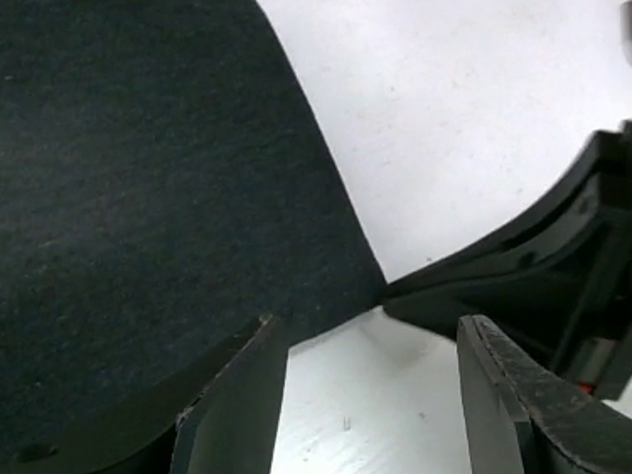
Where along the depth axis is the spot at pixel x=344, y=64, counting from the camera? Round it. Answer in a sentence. I'd say 35 centimeters.
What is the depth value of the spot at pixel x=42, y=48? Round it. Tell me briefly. 24 centimeters from the camera.
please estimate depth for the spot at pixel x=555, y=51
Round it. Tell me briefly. 45 centimeters or so.
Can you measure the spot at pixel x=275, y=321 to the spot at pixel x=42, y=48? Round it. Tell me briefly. Straight line: 16 centimeters.
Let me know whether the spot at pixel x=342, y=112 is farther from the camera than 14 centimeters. yes
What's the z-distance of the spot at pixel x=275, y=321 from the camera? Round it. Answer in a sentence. It's roughly 15 centimeters from the lens.
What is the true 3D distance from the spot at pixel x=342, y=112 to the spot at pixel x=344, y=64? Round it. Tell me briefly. Around 3 centimeters.
